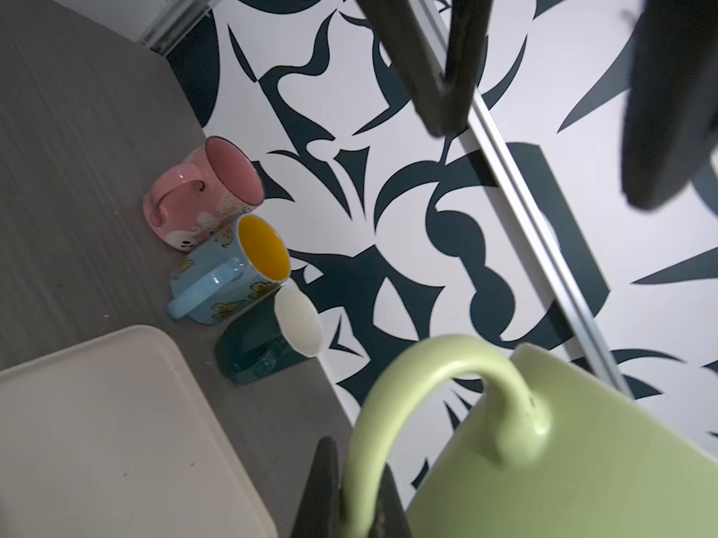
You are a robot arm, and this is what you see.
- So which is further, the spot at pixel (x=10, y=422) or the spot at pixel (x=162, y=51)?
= spot at pixel (x=162, y=51)
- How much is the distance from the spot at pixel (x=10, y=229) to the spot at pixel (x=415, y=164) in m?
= 0.48
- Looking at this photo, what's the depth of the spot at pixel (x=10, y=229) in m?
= 0.30
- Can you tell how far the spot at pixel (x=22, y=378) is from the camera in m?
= 0.26
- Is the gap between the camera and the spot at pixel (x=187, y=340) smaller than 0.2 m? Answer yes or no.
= no
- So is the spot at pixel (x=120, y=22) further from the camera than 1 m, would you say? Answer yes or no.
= no
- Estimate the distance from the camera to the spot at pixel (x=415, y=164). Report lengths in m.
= 0.56
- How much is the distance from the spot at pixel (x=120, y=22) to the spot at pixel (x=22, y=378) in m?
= 0.59
